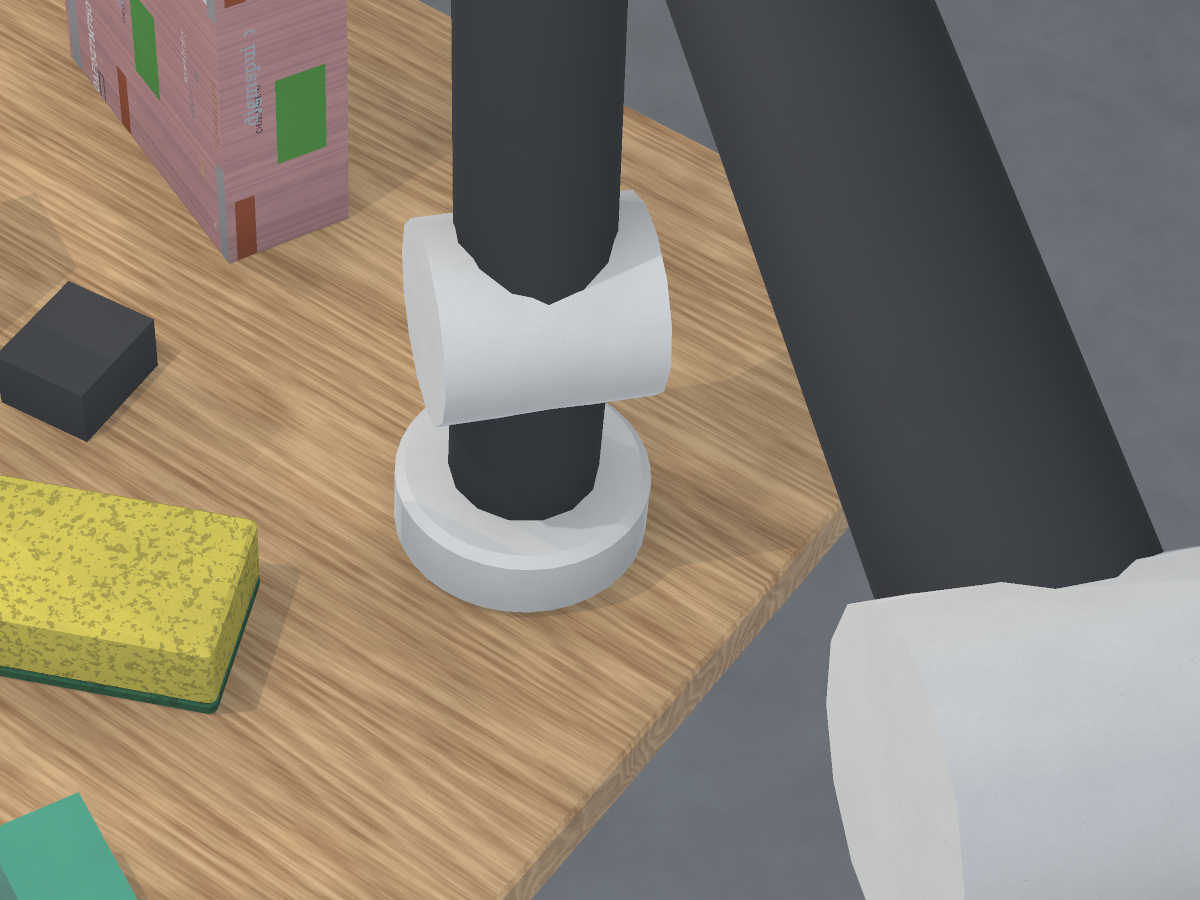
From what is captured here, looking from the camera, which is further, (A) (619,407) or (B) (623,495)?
(A) (619,407)

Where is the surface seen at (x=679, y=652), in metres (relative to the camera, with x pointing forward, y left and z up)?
(1.047, -0.032, -0.081)

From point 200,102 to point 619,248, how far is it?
251 millimetres

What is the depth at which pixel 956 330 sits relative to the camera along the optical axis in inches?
22.01

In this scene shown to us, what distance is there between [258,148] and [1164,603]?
27.00 inches

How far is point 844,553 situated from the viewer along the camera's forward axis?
2018mm

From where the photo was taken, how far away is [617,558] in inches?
41.45

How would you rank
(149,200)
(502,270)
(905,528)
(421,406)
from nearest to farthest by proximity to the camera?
(905,528)
(502,270)
(421,406)
(149,200)

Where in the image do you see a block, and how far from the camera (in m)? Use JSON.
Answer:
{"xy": [77, 361], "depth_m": 1.091}

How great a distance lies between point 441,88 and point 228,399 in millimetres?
225

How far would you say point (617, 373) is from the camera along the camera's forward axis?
973mm

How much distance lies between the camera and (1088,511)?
539mm

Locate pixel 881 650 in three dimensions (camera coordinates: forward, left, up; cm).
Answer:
(52.6, -5.7, -4.0)

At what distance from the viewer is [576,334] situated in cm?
96.0

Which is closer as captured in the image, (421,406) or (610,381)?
(610,381)

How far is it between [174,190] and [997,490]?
2.388 feet

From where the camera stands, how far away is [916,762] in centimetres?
51.5

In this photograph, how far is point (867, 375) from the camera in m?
0.565
